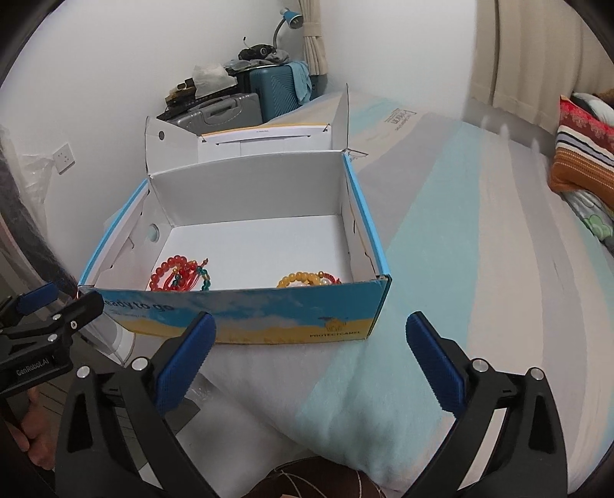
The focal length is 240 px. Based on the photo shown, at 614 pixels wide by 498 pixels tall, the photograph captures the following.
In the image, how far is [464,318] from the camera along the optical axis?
25.9cm

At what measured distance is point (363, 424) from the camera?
0.192 meters

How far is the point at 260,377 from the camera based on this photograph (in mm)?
233

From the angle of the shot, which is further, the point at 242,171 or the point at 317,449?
the point at 242,171

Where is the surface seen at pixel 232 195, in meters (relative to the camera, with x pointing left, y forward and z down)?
(0.135, 0.370, -0.091)

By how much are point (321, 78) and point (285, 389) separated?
1537 millimetres

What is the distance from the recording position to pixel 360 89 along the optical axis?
1.108 metres

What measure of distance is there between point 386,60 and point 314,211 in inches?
44.90

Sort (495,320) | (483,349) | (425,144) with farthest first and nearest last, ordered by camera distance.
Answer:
(425,144), (495,320), (483,349)

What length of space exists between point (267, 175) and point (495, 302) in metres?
0.400

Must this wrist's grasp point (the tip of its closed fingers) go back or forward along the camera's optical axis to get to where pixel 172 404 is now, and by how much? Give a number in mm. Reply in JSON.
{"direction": "back", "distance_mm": 72}

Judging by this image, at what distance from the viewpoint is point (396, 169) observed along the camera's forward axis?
0.557m

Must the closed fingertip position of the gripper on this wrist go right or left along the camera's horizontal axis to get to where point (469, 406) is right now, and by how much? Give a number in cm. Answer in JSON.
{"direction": "right", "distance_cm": 4.3}

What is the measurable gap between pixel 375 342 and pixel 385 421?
0.095 meters

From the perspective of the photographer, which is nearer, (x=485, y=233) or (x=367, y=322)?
(x=367, y=322)

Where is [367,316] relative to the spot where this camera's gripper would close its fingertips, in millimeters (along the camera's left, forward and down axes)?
(-50, 85, 27)

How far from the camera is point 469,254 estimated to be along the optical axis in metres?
0.335

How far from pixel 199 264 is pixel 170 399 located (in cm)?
31.4

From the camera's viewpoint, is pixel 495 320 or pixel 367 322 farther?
pixel 495 320

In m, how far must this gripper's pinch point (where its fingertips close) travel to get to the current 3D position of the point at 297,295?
0.050

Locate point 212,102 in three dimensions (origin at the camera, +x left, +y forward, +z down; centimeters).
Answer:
(43.5, 79.9, -63.5)

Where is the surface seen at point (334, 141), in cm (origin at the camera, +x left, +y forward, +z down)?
(-4.7, 50.7, -25.3)

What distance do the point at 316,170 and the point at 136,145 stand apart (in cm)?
93.2

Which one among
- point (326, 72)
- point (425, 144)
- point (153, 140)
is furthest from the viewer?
point (326, 72)

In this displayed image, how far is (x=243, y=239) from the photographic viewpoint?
0.374 m

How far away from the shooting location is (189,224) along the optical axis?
0.405 m

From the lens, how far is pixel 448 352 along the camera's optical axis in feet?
0.239
